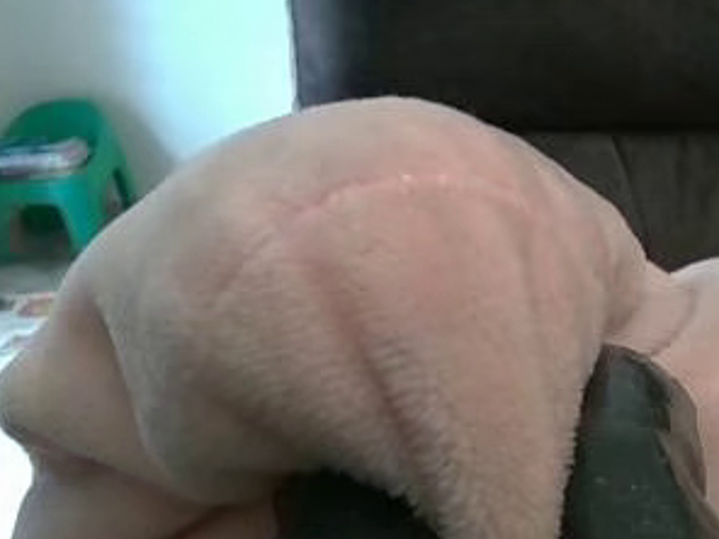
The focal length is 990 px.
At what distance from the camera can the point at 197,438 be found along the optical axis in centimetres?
7.4

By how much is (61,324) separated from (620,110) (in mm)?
782

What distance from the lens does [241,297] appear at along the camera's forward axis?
6.6cm

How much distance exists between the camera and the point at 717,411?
0.338 feet

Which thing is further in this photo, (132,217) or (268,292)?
(132,217)

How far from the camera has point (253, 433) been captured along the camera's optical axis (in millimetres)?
69

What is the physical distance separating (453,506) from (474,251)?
18 millimetres

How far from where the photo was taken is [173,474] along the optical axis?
84 mm

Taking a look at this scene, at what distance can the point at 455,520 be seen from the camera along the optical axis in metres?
0.06

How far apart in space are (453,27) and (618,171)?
0.18 meters

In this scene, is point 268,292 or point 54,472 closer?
point 268,292

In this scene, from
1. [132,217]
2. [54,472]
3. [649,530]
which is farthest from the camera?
[54,472]

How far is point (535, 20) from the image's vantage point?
81.2cm

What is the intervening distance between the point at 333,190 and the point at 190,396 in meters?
0.02

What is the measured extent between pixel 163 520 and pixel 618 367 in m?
0.05

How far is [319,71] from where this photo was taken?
87.1 centimetres

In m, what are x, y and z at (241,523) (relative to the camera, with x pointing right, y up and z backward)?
(-0.011, -0.024, -0.094)

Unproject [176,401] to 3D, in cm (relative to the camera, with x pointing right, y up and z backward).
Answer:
(-1.3, -1.0, -7.2)

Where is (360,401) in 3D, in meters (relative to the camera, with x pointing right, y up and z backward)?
(0.000, -0.009, -0.063)

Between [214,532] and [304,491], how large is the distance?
0.03m

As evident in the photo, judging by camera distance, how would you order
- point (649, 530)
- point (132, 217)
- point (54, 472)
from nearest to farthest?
point (649, 530) → point (132, 217) → point (54, 472)

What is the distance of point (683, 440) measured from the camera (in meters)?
0.08
